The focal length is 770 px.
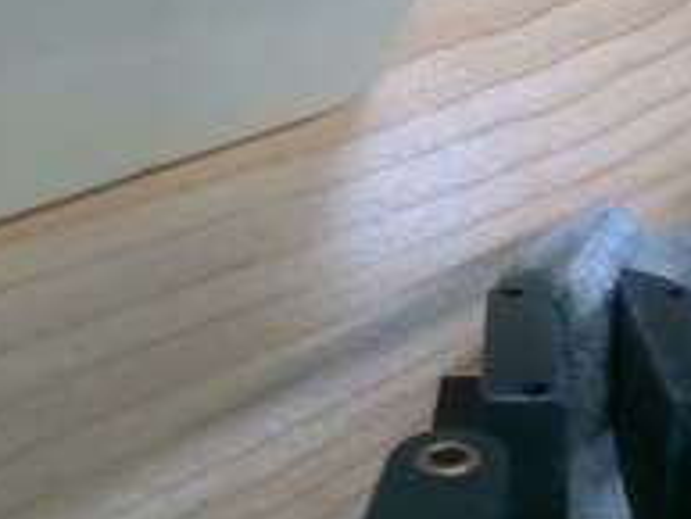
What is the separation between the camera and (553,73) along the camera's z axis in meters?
0.162

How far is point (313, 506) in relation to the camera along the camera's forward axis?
109mm

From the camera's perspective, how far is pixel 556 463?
0.073 meters

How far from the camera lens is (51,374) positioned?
0.366 feet

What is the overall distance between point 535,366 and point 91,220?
7.3cm

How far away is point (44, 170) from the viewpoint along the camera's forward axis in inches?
4.29

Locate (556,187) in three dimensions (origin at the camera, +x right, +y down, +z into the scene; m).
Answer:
(0.041, -0.014, 0.147)

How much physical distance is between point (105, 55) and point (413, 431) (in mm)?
65

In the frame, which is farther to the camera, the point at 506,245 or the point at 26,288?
the point at 506,245

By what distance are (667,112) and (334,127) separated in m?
0.078

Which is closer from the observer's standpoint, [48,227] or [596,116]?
[48,227]

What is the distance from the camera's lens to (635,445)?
0.081 meters

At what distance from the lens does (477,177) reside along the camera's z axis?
14.4 cm

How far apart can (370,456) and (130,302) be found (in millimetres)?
41

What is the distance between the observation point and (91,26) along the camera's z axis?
0.089m

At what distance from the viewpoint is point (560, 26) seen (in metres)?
0.169

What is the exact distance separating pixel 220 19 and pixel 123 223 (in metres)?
0.038

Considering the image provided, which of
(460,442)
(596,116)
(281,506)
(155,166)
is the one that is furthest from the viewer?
(596,116)

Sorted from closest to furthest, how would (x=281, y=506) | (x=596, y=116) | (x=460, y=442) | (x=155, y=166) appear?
(x=460, y=442), (x=281, y=506), (x=155, y=166), (x=596, y=116)

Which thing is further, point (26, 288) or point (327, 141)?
point (327, 141)

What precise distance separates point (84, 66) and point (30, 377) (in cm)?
4.2

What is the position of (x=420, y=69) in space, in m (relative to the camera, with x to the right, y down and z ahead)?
(0.015, -0.037, 0.153)

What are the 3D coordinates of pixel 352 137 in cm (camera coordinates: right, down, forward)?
(0.2, -2.1, 14.1)
